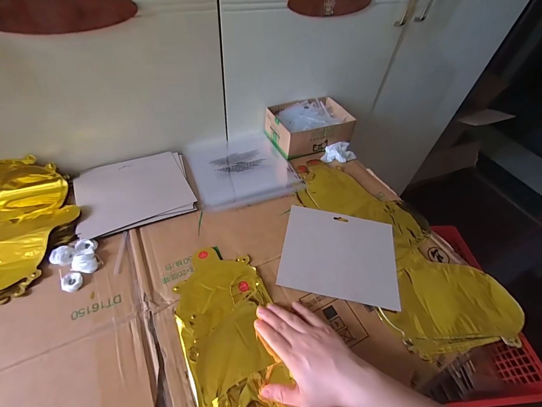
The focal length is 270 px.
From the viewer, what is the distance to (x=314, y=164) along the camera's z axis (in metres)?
0.607

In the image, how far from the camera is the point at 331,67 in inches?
29.62

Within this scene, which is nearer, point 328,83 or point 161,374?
point 161,374

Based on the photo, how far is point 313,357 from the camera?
0.328 meters

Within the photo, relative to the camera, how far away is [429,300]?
1.388ft

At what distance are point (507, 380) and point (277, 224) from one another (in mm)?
769

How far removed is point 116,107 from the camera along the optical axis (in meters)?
0.633

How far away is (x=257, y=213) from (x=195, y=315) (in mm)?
215

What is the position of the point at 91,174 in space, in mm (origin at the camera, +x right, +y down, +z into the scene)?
(-365, -59, 541)

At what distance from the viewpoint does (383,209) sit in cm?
53.9

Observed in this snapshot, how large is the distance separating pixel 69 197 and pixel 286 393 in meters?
0.501

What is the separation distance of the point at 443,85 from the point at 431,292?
3.609 ft

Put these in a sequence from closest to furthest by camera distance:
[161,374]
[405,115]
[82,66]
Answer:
[161,374]
[82,66]
[405,115]

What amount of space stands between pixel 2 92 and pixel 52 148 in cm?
11.5

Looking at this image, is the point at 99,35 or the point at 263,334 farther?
the point at 99,35

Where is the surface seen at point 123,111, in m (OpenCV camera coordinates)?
(-0.357, -0.223, 0.647)

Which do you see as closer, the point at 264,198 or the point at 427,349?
the point at 427,349

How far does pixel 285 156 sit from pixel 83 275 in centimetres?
44.3

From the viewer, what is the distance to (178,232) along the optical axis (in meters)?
0.472

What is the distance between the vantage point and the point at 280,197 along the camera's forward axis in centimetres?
54.7

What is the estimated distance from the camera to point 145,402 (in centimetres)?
31.6

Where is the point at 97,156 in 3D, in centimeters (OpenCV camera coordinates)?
(-39.8, -10.8, 61.1)

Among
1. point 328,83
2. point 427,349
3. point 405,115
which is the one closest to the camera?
point 427,349
